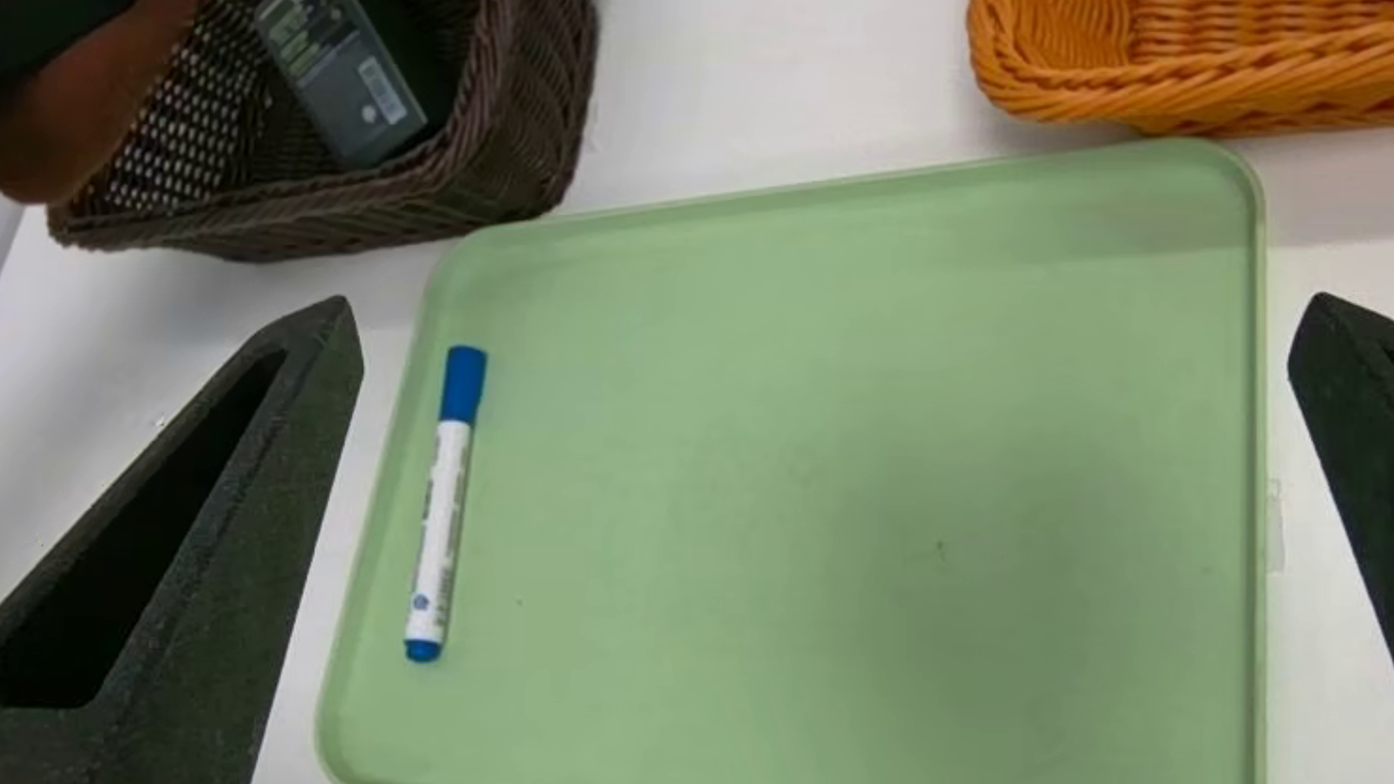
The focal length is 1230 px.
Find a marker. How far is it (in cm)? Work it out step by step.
Position in the image: (468, 364)
Edge pixels: (421, 660), (468, 347)
Size in the image = √((468 − 421)² + (660 − 347)²) = 317 px
True size ≈ 14.4 cm
Distance = focal length × true size / size in the image = 1230 × 14.4 / 317 = 55.9 cm
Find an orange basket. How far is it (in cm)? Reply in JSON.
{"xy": [1170, 16], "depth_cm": 47.1}
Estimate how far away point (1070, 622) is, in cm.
40.6
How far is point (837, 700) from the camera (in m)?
0.434
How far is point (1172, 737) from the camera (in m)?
0.378
